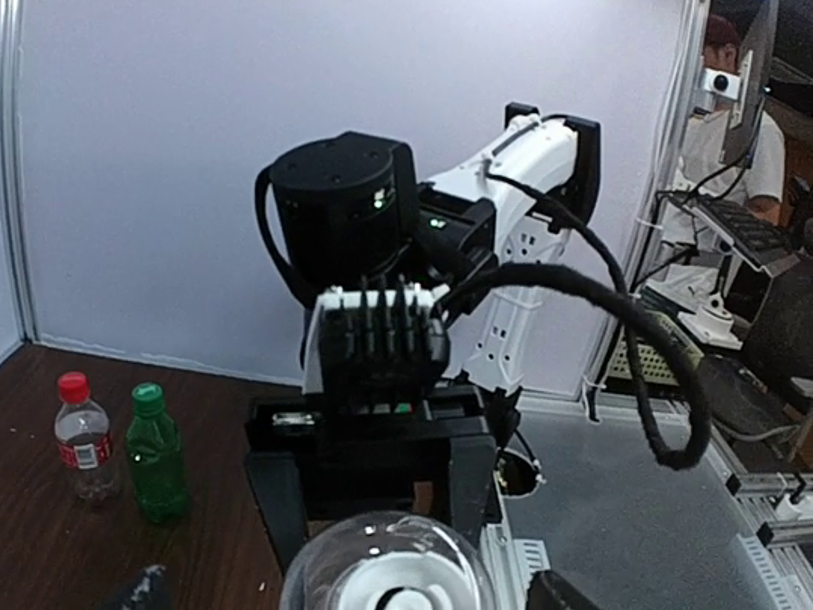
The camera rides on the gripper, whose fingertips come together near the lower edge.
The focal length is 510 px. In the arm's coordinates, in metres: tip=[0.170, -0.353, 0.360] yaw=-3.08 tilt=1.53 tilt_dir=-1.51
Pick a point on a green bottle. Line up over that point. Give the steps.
Green bottle: pixel (157, 455)
Going straight down, the gripper lands at: (348, 607)
Offset right in the picture ≈ -0.169 m
Offset up in the picture ≈ 0.303 m
Picture right, in the arm's axes = (cos(yaw), sin(yaw)) = (cos(-3.08), sin(-3.08)) = (-0.998, -0.062)
Picture up, in the arm's axes = (-sin(yaw), cos(yaw)) = (0.062, -0.998)
Move = offset right · picture right + offset up · picture up = -0.169 · (-0.998, -0.062) + 0.303 · (0.062, -0.998) = (0.187, -0.292) m
Target = tip + move = (0.170, -0.353) + (0.187, -0.292) = (0.357, -0.645) m
Distance to move = √(0.187² + (-0.292)²) = 0.347 m
Already lined up (within 0.02 m)? 0.347 ≥ 0.02, so no
